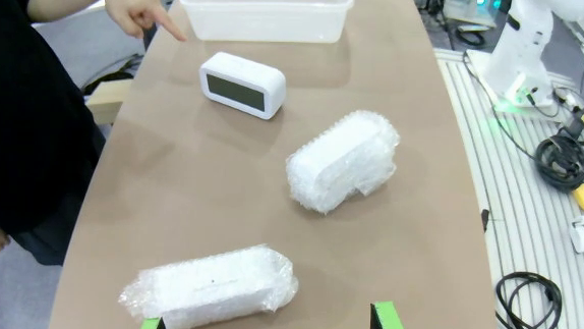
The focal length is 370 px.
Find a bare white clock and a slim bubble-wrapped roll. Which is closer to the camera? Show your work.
Bare white clock: pixel (242, 85), depth ~ 53.8 cm
Slim bubble-wrapped roll: pixel (212, 289), depth ~ 37.1 cm
Depths: 37.1 < 53.8
Closer: slim bubble-wrapped roll
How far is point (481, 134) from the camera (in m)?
0.727
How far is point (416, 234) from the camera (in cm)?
47.4
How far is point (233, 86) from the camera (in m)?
0.552
